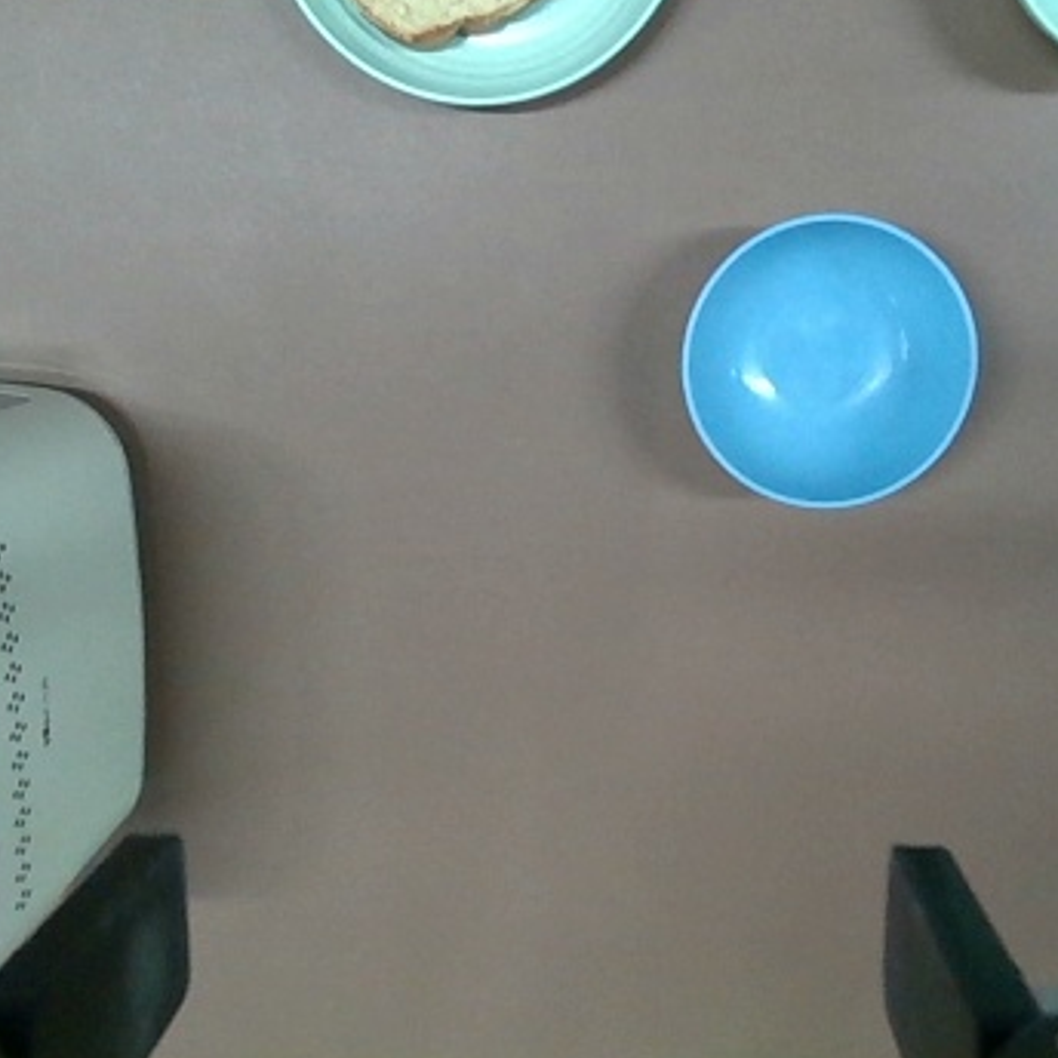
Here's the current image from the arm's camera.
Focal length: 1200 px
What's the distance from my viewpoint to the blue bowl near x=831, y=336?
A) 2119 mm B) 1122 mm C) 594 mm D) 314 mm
C

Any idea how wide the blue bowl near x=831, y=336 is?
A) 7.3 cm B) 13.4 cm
B

